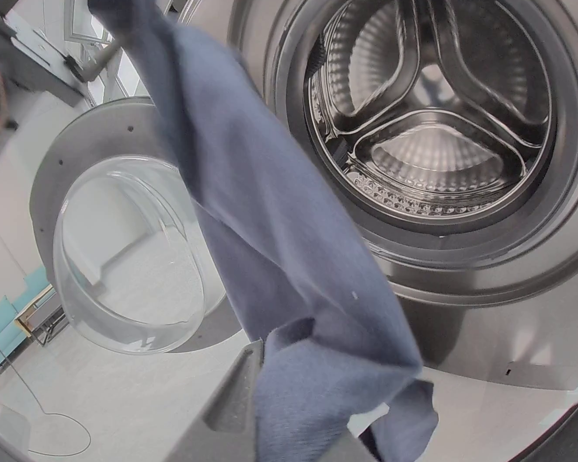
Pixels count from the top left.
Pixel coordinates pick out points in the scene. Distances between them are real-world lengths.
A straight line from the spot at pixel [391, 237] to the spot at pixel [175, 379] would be 80.5 centimetres long.
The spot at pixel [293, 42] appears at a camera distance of 19.0 centimetres.
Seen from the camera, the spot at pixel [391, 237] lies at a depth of 30.1 centimetres.
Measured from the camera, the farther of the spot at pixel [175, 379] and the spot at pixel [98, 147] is the spot at pixel [175, 379].
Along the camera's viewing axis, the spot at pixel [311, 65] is 24.8 centimetres out.
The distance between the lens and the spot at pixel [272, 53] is 21.2 centimetres.
